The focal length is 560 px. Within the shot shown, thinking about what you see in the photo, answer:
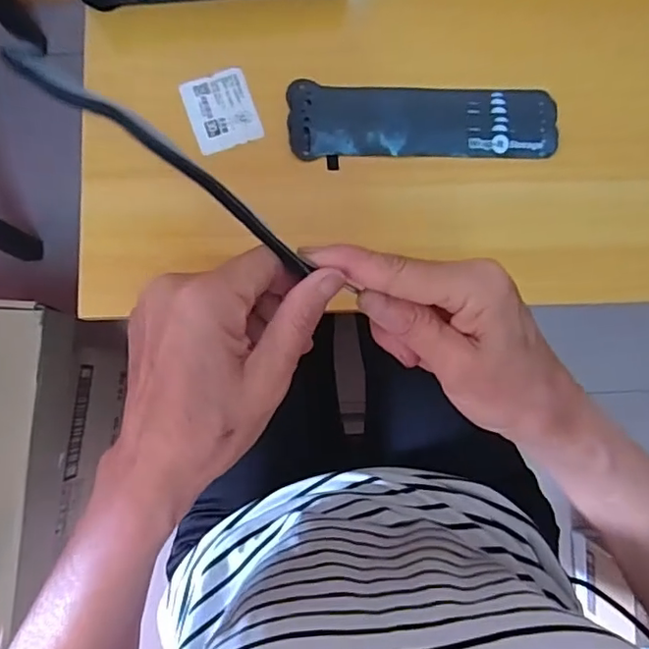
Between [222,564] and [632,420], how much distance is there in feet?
3.428

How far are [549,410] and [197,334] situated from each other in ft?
0.480

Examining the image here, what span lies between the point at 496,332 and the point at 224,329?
0.359 feet

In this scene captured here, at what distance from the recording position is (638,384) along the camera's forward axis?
3.712ft

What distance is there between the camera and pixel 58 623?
0.249 metres

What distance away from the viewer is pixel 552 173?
0.473 meters

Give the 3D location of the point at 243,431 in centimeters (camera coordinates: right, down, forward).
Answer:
(-3.3, 4.3, 22.6)

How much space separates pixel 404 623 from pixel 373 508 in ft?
0.488

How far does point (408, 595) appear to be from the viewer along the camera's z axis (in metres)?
0.276

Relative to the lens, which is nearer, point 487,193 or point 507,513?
point 507,513

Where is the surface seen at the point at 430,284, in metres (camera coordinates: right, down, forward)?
(0.044, -0.017, 0.234)

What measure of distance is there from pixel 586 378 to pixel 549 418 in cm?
110.4

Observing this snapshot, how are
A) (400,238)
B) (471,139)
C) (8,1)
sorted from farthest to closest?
(8,1)
(400,238)
(471,139)

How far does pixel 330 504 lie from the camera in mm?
412

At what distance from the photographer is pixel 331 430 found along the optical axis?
56.0 cm

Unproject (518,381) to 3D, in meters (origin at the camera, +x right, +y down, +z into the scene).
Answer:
(0.080, 0.023, 0.229)

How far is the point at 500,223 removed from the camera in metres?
0.496

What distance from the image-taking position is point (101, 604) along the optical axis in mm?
243

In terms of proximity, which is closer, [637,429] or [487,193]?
[487,193]

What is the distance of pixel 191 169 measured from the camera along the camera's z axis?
0.836ft

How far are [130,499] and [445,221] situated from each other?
356mm

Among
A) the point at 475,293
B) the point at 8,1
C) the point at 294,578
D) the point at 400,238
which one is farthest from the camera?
the point at 8,1

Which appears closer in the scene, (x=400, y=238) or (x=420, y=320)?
(x=420, y=320)
